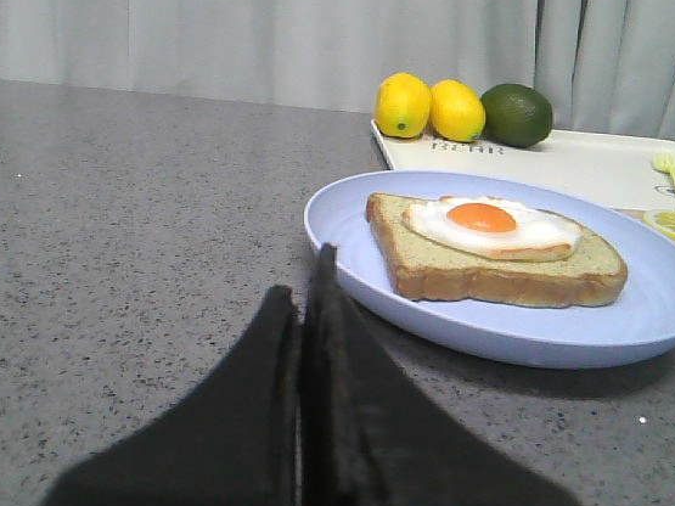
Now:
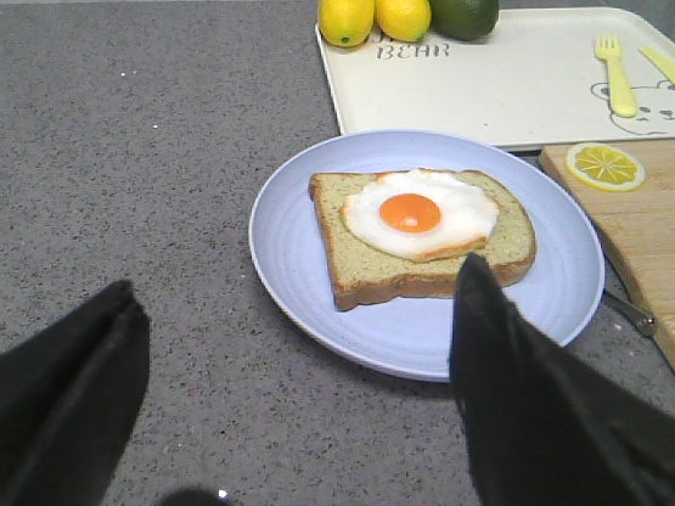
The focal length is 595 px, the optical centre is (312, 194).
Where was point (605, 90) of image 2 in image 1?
[671, 190]
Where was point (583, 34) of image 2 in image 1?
[638, 156]
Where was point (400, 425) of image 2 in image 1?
[479, 411]
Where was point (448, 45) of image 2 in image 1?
[501, 148]
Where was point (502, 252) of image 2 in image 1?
[589, 266]
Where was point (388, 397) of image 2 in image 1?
[462, 385]
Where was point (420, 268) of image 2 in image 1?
[496, 265]
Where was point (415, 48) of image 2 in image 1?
[469, 146]
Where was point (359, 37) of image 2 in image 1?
[414, 128]
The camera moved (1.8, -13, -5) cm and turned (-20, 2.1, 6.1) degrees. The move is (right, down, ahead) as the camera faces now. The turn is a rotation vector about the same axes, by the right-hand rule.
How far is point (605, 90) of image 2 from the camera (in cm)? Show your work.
In image 1: (671, 190)
Lens distortion: small
Corrected for the turn = (671, 190) rotated by (20, -2.1, -6.1) degrees = (654, -65)
Disparity in y = -65 − 90 = -155 px
Pixels from centre = -65 − 194 = -259 px
Depth = (focal length × move down − pixels from centre × move ahead) / disparity = (595 × (-13) − (-259) × (-5)) / (-155) = (-7735 − 1295) / (-155) = -9030 / (-155) = 58.3 cm
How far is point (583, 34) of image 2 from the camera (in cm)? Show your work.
In image 1: (638, 156)
Lens distortion: small
Corrected for the turn = (638, 156) rotated by (20, -2.1, -6.1) degrees = (623, -101)
Disparity in y = -101 − 34 = -135 px
Pixels from centre = -101 − 194 = -295 px
Depth = (focal length × move down − pixels from centre × move ahead) / disparity = (595 × (-13) − (-295) × (-5)) / (-135) = (-7735 − 1475) / (-135) = -9210 / (-135) = 68.2 cm
